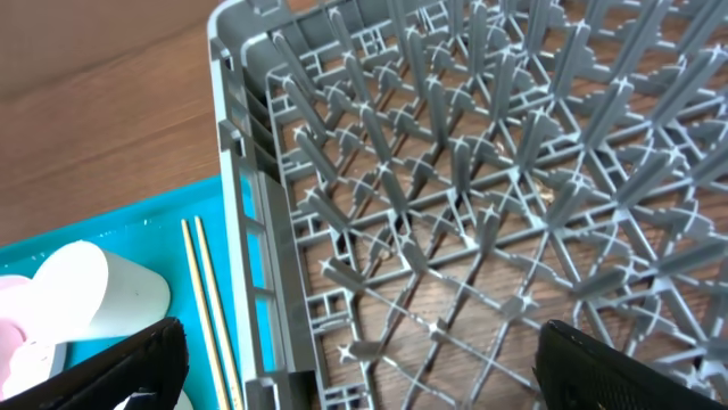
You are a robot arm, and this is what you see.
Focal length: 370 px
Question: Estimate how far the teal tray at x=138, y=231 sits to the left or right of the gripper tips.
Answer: Left: 246 mm.

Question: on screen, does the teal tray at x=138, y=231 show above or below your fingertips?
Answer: Above.

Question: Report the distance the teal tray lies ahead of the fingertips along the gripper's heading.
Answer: 279 mm.

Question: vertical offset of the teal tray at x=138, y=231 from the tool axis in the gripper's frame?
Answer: Down: 124 mm.

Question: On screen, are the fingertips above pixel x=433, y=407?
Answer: Yes.

